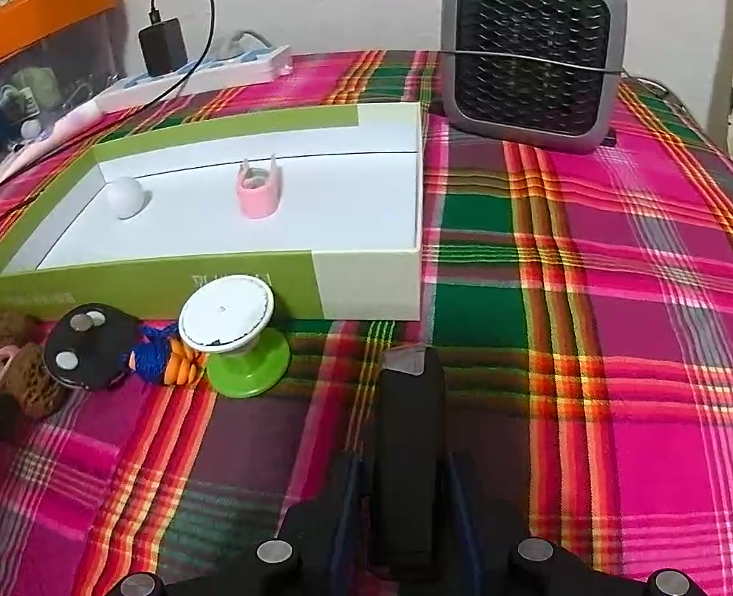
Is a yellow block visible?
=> no
